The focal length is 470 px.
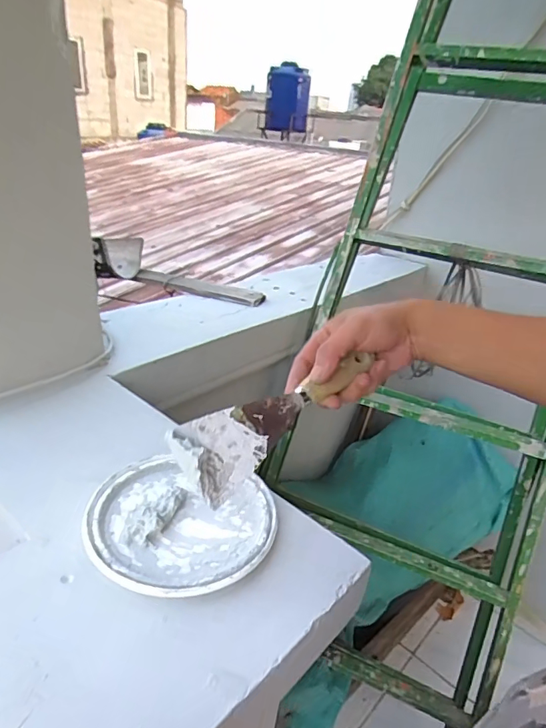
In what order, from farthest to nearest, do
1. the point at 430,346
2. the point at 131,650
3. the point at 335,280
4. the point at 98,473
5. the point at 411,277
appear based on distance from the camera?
the point at 411,277 → the point at 335,280 → the point at 98,473 → the point at 430,346 → the point at 131,650

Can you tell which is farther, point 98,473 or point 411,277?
point 411,277

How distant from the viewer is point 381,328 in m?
0.404

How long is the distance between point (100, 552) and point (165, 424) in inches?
8.32

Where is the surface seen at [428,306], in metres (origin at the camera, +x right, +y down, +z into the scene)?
(0.136, -0.050, 0.421)

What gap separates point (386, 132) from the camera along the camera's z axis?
88.0 cm

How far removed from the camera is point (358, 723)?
109.0cm

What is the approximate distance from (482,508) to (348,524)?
47.5 centimetres

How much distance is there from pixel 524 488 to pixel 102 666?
0.845 metres

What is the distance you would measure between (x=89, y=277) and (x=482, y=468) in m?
1.103

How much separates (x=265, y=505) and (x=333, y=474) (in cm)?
91.0

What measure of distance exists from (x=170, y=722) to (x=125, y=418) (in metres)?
0.376

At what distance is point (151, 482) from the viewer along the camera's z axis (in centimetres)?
49.3

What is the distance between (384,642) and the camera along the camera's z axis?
1.154 metres

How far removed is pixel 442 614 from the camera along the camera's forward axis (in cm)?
138.6

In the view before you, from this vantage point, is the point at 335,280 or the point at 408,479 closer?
the point at 335,280

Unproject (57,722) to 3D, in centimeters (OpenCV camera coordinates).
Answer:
(-13.8, 23.0, 29.2)

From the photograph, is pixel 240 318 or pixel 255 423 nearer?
pixel 255 423

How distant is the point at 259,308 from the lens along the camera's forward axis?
99.2 centimetres

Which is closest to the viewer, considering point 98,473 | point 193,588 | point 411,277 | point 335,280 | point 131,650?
point 131,650

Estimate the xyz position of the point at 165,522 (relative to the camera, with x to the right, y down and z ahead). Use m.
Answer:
(-0.100, 0.148, 0.435)

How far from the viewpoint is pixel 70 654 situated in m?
0.331

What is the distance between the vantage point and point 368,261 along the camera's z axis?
1342 millimetres
